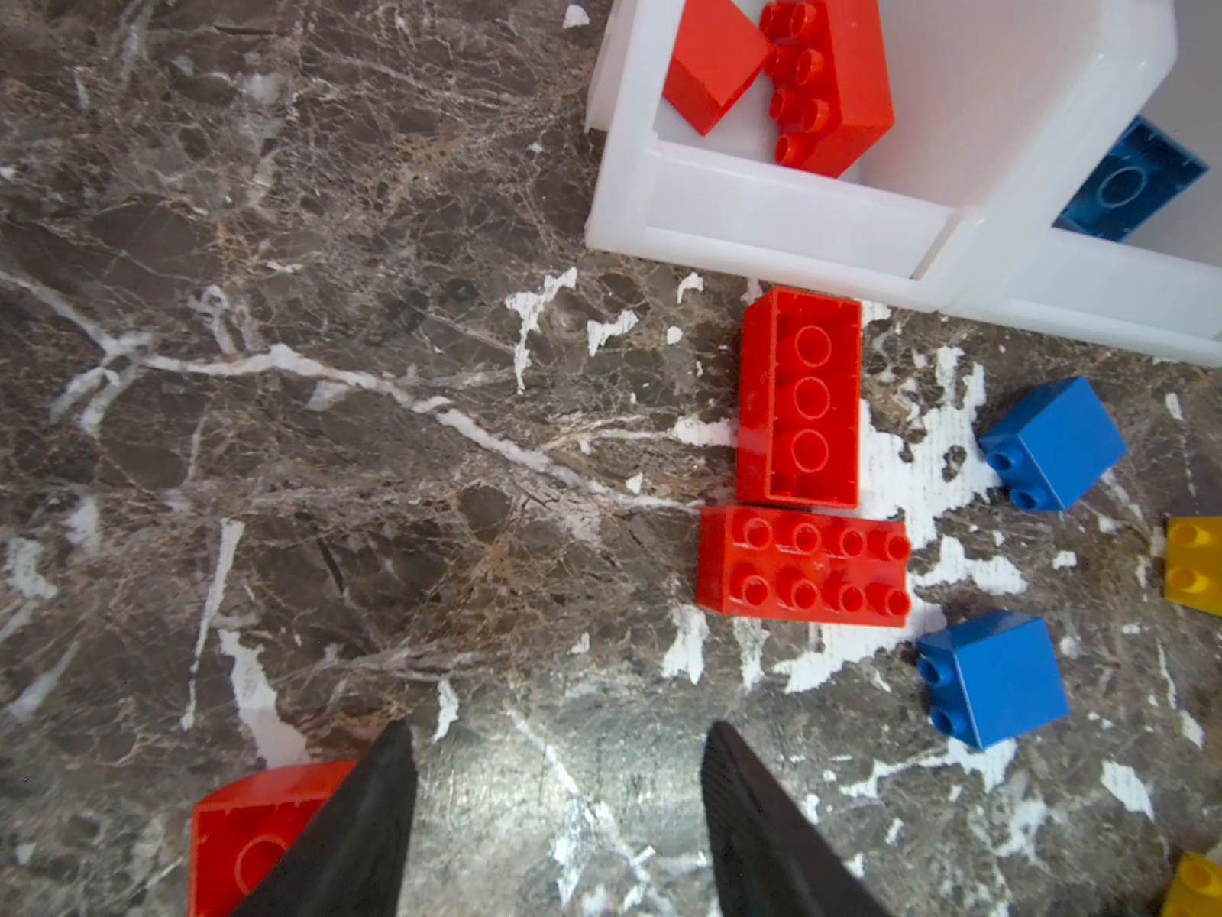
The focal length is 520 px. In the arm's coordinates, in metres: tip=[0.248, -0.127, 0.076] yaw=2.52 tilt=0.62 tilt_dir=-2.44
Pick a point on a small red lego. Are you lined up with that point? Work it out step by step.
Small red lego: at (785, 565)
Going straight down, the gripper lands at: (512, 661)
Gap right in the image ≈ 0.083 m
Gap up in the image ≈ 0.028 m
Image right, in the arm's axes = (cos(yaw), sin(yaw)) = (cos(2.52), sin(2.52)) = (-0.813, 0.582)
Image up, in the arm's axes = (-sin(yaw), cos(yaw)) = (-0.582, -0.813)
Move = gap right × image right + gap up × image up = 0.083 × (-0.813, 0.582) + 0.028 × (-0.582, -0.813) = (-0.084, 0.026) m
Goal = tip + move = (0.248, -0.127) + (-0.084, 0.026) = (0.164, -0.101) m
Distance to move = √((-0.084)² + 0.026²) = 0.088 m
Lined up (within 0.02 m)? 0.088 ≥ 0.02, so no
